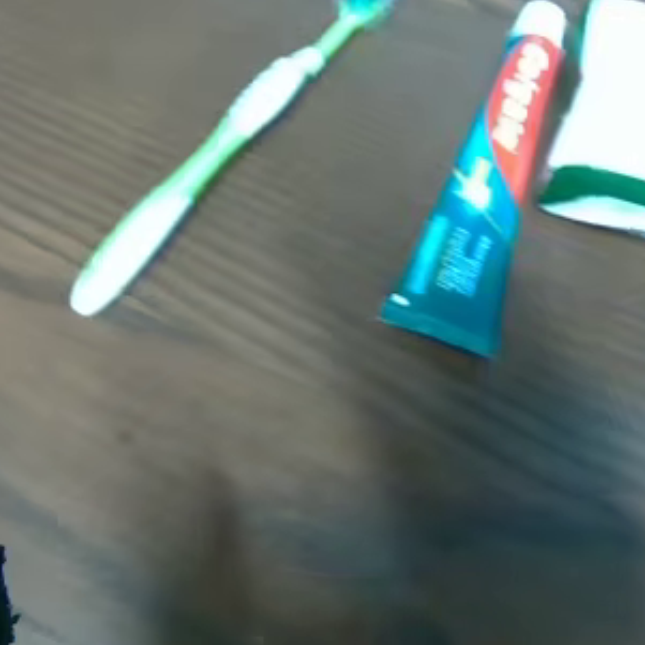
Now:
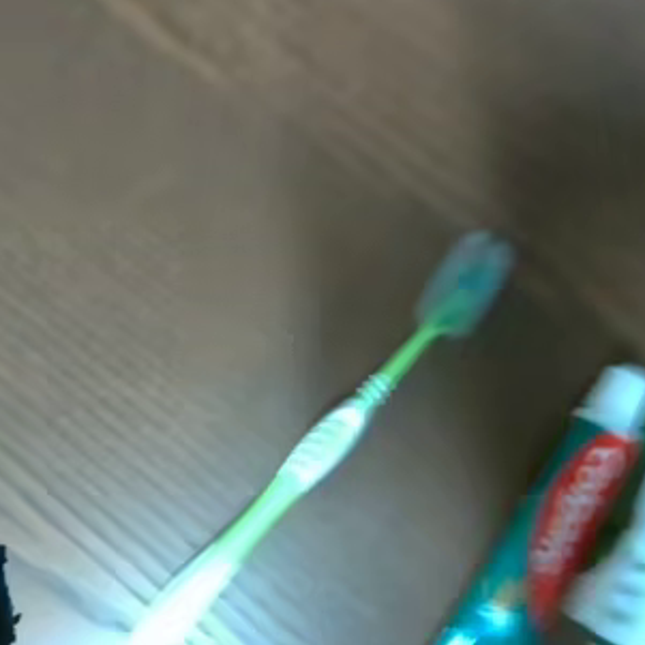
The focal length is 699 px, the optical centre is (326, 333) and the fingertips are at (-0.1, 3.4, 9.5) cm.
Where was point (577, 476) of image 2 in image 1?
[519, 67]
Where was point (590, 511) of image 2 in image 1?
[537, 96]
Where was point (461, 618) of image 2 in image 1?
[441, 203]
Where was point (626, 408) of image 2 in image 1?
[548, 23]
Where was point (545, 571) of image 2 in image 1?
[511, 146]
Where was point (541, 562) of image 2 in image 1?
[505, 138]
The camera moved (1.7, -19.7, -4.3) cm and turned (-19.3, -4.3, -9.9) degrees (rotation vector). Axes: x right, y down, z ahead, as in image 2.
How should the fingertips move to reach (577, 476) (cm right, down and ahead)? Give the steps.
Same point in image 1: (519, 67)
Lens distortion: small
With the camera's turn undone = (519, 67) rotated by (19.3, 4.3, 9.9) degrees = (703, -213)
Disparity in y = -213 - 476 = -689 px
Pixels from centre = -213 - 333 = -546 px
Depth = (focal length * move down - pixels from centre * move ahead) / disparity = (699 * (-19.7) - (-546) * (-4.3)) / (-689) = (-13770.3 - 2347.8) / (-689) = -16118.1 / (-689) = 23.4 cm
Right of the camera = (x - centre x) * depth / focal length = (577 - 326) * 23.4 / 699 = 8.4 cm
Down from the camera = (y - centre y) * depth / focal length = (476 - 333) * 23.4 / 699 = 4.8 cm
Offset = (right, down, depth) - fingertips = (8.4, 4.8, 23.4) - (-0.1, 3.4, 9.5) = (8.5, 1.4, 13.9) cm
Between the fingers? no
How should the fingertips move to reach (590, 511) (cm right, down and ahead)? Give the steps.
Same point in image 1: (537, 96)
Lens distortion: small
With the camera's turn undone = (537, 96) rotated by (19.3, 4.3, 9.9) degrees = (714, -167)
Disparity in y = -167 - 511 = -678 px
Pixels from centre = -167 - 333 = -500 px
Depth = (focal length * move down - pixels from centre * move ahead) / disparity = (699 * (-19.7) - (-500) * (-4.3)) / (-678) = (-13770.3 - 2150) / (-678) = -15920.3 / (-678) = 23.5 cm
Right of the camera = (x - centre x) * depth / focal length = (590 - 326) * 23.5 / 699 = 8.9 cm
Down from the camera = (y - centre y) * depth / focal length = (511 - 333) * 23.5 / 699 = 6.0 cm
Offset = (right, down, depth) - fingertips = (8.9, 6.0, 23.5) - (-0.1, 3.4, 9.5) = (9.0, 2.6, 14.0) cm
Between the fingers? no
